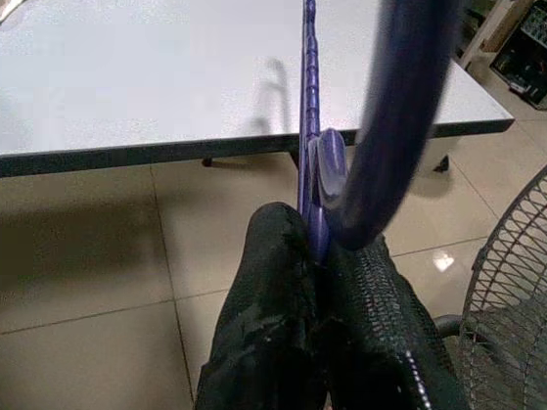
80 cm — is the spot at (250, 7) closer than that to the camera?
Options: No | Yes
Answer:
Yes
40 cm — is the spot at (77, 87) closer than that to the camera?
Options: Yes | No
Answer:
Yes
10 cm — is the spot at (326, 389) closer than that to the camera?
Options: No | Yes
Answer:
Yes
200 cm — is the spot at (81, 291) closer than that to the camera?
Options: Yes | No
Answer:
Yes
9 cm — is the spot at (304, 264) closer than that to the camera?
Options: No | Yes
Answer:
Yes
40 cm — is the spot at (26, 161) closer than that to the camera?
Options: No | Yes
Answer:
Yes
